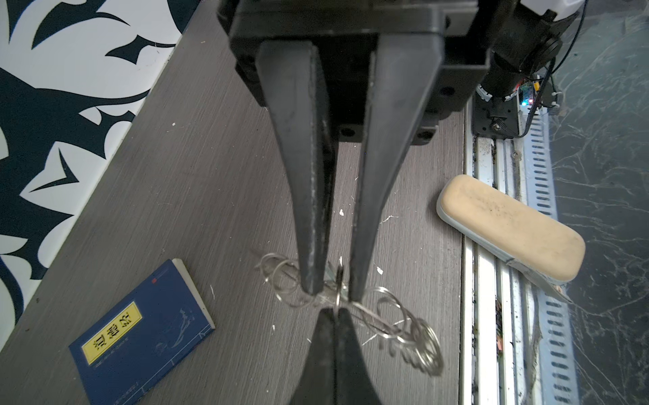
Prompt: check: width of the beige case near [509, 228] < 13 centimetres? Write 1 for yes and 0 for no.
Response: 1

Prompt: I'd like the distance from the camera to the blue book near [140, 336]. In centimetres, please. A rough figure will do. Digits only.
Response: 34

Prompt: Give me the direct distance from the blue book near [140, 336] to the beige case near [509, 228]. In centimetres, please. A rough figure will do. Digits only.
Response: 55

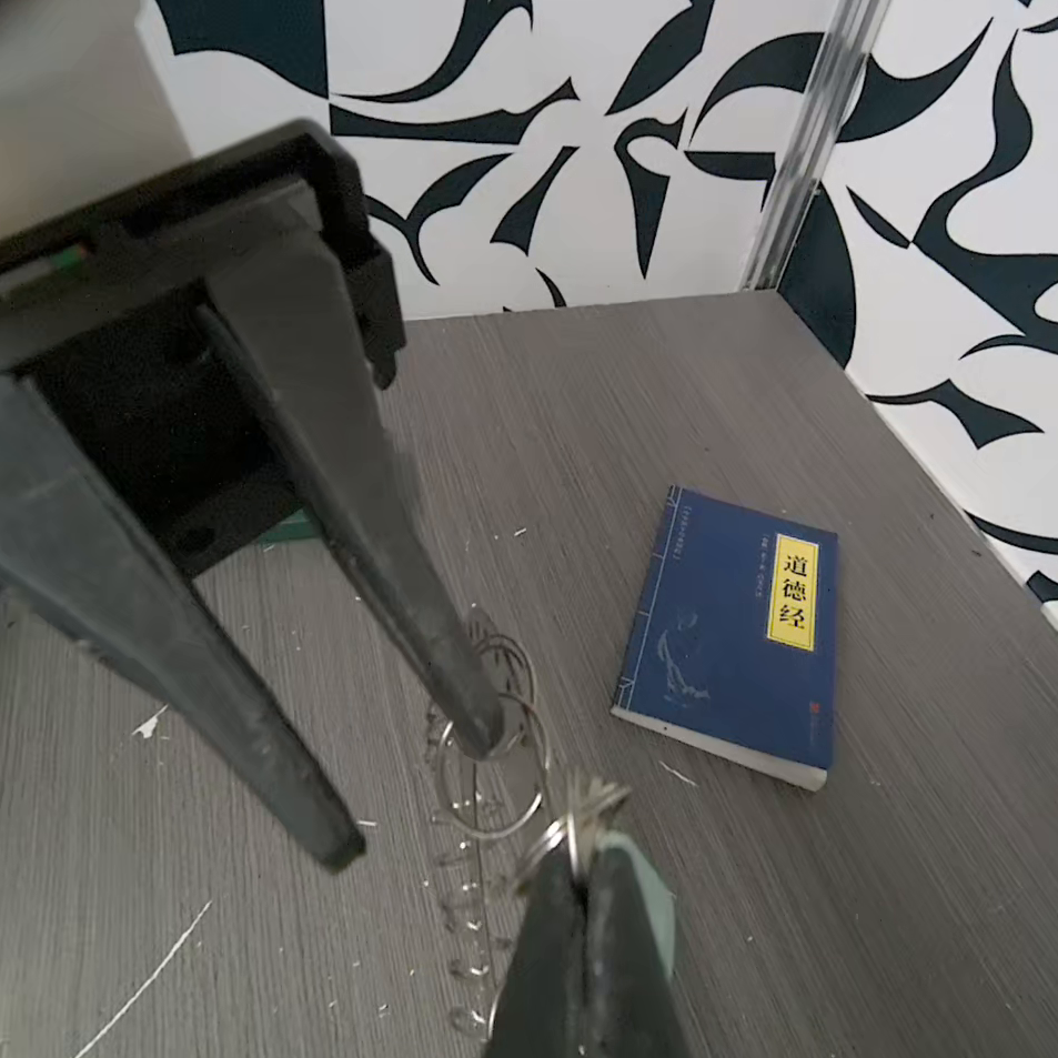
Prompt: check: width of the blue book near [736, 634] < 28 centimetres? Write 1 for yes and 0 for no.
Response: 1

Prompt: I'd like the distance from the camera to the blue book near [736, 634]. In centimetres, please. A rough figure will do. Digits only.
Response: 49

